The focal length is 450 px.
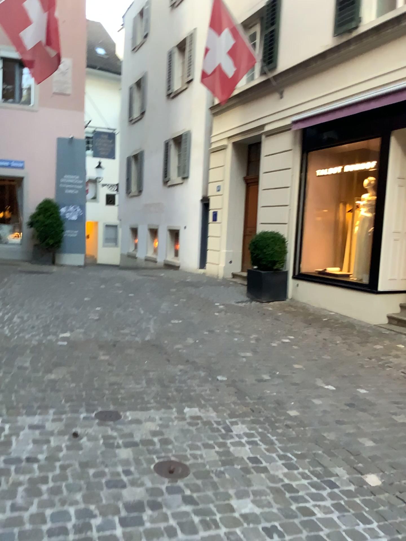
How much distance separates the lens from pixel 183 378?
4.14 meters

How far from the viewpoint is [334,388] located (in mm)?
4301

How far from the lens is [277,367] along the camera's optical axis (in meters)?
4.77

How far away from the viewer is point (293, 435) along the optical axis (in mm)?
3186

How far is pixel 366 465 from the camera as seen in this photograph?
114 inches

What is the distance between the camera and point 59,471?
93.7 inches

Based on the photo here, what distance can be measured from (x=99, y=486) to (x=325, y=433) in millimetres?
1745

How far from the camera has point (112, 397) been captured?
3.48m

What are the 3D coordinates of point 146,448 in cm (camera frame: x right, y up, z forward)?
(-34, -112, 275)

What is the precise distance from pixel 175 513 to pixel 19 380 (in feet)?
6.49

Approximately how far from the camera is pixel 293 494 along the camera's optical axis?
2.44 meters

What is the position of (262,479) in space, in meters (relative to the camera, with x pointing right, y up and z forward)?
(0.34, -1.22, 2.55)

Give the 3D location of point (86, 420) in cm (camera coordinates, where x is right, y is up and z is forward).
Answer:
(-78, -105, 303)

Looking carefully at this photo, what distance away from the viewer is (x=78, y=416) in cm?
308
